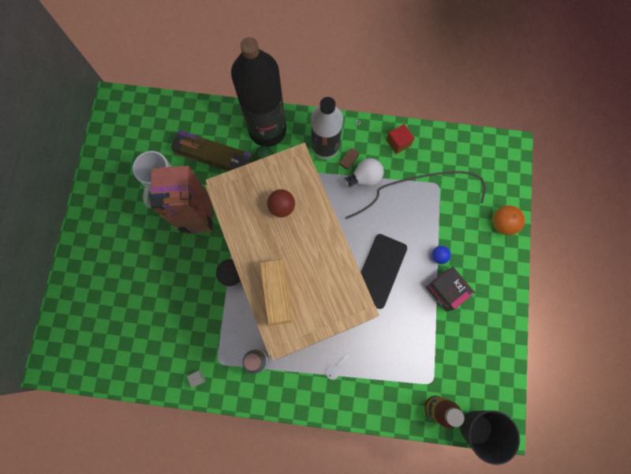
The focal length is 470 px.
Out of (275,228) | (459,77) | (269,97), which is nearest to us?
(275,228)

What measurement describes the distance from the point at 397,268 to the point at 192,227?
0.44 meters

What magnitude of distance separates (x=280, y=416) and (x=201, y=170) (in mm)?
556

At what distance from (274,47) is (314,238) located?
4.403 feet

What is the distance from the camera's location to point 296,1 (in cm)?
187.8

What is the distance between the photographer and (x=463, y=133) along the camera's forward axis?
108.1 centimetres

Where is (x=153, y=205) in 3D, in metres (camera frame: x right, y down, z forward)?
(-0.286, -0.055, 0.827)

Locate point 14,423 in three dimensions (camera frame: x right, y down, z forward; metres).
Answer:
(-0.974, 0.604, 1.518)

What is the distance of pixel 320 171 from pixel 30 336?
0.70m

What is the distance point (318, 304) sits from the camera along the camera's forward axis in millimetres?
699

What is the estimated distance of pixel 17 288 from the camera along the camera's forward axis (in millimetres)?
906

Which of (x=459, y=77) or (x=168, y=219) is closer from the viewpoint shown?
(x=168, y=219)

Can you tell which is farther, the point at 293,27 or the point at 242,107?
the point at 293,27

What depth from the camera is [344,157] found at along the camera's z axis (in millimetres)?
1052

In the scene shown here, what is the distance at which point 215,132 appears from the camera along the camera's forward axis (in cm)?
108.0

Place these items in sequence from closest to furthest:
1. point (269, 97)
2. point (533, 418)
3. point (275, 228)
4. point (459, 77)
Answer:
point (275, 228)
point (269, 97)
point (533, 418)
point (459, 77)

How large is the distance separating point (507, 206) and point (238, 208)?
1.925 feet

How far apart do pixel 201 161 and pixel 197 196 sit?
18.1 cm

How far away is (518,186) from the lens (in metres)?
1.05

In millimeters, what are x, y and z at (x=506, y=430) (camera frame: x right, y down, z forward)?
(358, 361, 877)

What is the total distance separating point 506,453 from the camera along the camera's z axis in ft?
2.79

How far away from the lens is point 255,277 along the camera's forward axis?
0.71m

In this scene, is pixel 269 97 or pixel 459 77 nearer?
pixel 269 97
